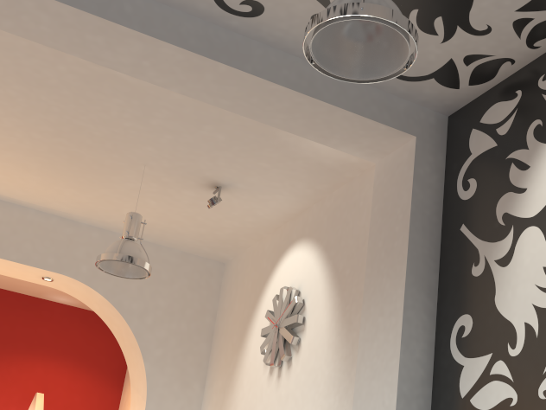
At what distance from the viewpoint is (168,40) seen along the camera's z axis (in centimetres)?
373

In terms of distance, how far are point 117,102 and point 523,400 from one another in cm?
289

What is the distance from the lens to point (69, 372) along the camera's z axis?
9128mm

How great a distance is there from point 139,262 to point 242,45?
1.77m

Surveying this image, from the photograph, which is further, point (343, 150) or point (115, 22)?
point (343, 150)

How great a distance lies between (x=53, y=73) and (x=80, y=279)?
250 cm

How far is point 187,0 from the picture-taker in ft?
12.2

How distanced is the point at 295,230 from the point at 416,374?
2.29 meters

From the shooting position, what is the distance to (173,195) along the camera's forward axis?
19.3 feet

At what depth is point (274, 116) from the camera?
4.22 meters

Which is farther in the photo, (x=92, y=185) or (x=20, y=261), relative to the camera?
(x=20, y=261)

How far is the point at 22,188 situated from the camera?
6.13 m

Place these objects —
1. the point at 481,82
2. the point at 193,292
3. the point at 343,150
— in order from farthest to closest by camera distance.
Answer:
the point at 193,292
the point at 343,150
the point at 481,82

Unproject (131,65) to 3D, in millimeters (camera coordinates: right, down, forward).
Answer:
(-723, -711, 3933)

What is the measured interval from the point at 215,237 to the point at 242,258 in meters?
0.36

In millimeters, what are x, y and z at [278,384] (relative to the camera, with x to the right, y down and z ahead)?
(40, 1262, 5341)

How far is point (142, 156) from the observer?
5338mm

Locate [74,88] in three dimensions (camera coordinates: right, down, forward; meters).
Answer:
(-1.19, -0.70, 4.61)

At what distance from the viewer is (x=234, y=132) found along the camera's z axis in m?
4.86

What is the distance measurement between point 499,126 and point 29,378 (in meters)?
6.86

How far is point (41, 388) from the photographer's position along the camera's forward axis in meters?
8.92

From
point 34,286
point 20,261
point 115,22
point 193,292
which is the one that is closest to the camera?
point 115,22

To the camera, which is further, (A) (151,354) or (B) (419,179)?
(A) (151,354)
